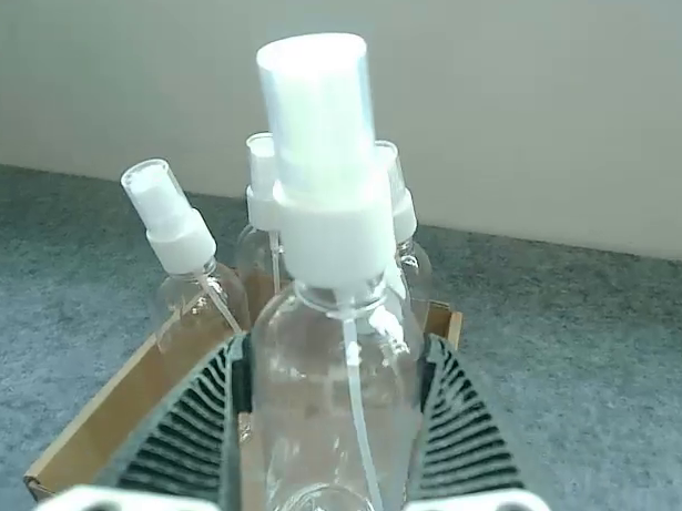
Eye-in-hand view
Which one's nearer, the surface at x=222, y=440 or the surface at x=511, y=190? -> The surface at x=222, y=440.
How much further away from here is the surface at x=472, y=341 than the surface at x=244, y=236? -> About 6.9cm.
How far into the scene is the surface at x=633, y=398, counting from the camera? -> About 27.6cm.
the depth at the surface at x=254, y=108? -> About 43.7cm.
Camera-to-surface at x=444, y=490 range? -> About 8.1cm.
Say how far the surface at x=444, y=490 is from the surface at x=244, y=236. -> About 18.4cm.
